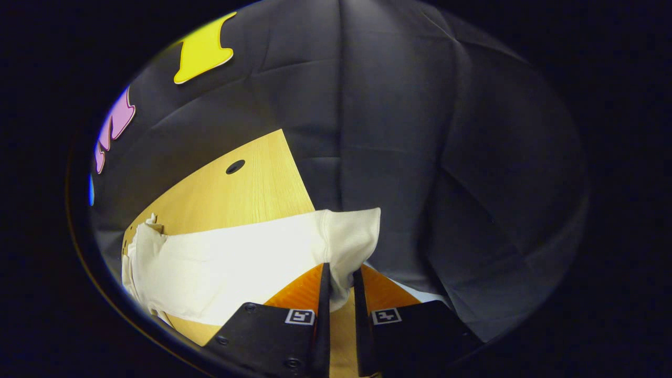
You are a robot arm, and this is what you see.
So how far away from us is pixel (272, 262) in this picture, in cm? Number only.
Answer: 15.6
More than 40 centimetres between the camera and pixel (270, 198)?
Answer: no
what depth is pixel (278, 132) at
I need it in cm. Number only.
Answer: 44.8
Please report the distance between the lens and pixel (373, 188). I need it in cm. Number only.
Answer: 54.0
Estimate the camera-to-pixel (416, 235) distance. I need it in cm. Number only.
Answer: 54.4
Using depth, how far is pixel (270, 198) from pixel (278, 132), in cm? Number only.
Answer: 31.2
